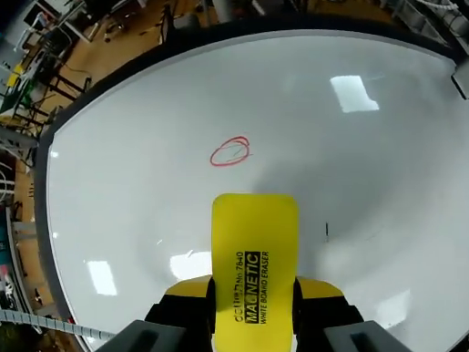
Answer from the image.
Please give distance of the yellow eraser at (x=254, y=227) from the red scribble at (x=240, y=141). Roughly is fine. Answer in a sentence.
distance from the yellow eraser at (x=254, y=227) to the red scribble at (x=240, y=141) is roughly 10 centimeters
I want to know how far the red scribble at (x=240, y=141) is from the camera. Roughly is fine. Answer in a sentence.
The red scribble at (x=240, y=141) appears at a camera distance of 17 centimeters.
